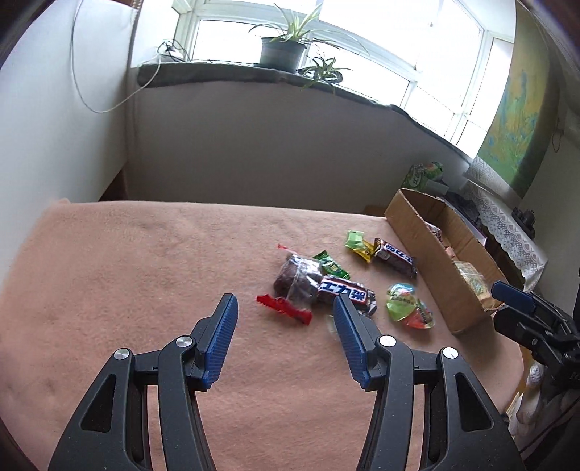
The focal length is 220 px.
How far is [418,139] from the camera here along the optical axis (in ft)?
2.45

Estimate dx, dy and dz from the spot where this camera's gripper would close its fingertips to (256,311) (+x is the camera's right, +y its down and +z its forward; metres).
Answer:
(-0.027, 0.030, 0.069)

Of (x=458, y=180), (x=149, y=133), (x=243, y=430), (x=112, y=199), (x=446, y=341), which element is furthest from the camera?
(x=458, y=180)

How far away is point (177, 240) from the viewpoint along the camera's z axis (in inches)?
9.19

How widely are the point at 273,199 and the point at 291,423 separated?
75.3cm

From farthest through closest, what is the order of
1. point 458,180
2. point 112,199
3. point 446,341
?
point 458,180
point 112,199
point 446,341

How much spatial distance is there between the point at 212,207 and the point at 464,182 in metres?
1.38

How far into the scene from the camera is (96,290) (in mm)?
158

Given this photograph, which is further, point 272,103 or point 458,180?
point 458,180

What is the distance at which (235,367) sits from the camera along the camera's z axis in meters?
0.15

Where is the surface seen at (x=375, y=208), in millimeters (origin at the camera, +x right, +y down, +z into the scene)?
(413, -150, 963)

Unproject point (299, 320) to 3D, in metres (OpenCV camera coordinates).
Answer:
(0.013, 0.073, 0.199)

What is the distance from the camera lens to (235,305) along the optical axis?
0.11 m

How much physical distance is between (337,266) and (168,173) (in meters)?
0.64

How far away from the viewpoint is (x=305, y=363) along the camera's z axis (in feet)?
0.56

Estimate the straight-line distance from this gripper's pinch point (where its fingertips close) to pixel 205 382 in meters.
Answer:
0.07

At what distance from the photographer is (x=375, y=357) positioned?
0.235 feet

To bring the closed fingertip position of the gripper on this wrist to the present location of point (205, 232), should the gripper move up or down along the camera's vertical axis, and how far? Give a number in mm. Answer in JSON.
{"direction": "up", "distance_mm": 45}

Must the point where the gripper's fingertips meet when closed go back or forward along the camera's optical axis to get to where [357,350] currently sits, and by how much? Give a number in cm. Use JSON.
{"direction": "back", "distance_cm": 5.3}

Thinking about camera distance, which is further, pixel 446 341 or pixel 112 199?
pixel 112 199

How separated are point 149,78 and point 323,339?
2.376ft

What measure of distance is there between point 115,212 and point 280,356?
272 mm

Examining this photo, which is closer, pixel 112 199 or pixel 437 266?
pixel 437 266

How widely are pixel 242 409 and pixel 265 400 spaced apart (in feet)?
0.07

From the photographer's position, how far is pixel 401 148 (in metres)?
0.77

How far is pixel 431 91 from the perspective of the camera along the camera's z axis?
4.038 ft

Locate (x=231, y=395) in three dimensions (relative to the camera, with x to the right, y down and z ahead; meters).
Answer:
(-0.041, 0.117, 0.137)
